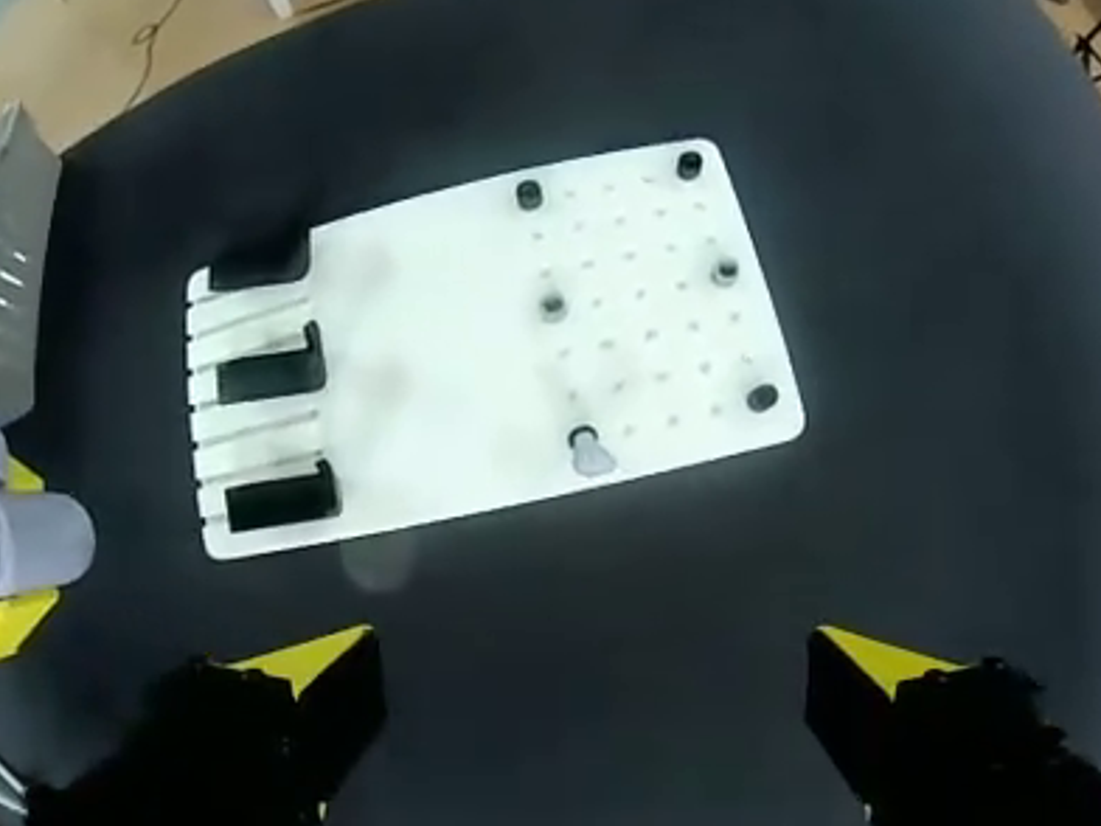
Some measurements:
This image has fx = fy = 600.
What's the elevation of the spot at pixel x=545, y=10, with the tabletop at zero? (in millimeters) The spot at pixel x=545, y=10 is 0 mm above the tabletop.
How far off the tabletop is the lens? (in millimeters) The lens's height over the tabletop is 261 mm.
